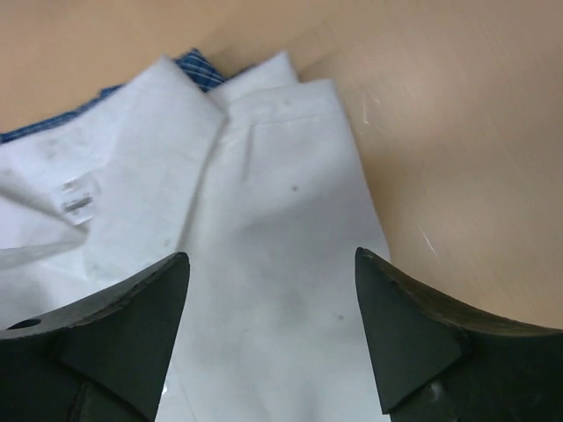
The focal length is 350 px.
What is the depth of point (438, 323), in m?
0.07
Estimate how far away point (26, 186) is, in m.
0.20
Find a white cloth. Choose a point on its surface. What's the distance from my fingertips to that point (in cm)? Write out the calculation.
Where the fingertips would meet: at (271, 258), depth ≈ 14.9 cm
White cloth: at (270, 347), depth ≈ 18.1 cm
Ahead = object depth - fingertip depth = 18.1 - 14.9 = 3.2 cm
Right of the fingertips ≈ -0.1 cm
Down from the fingertips ≈ 5.1 cm
Distance = √(ahead² + right² + down²) = √(3.2² + (-0.1)² + 5.1²) = 6.0 cm
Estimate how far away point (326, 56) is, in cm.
20.3
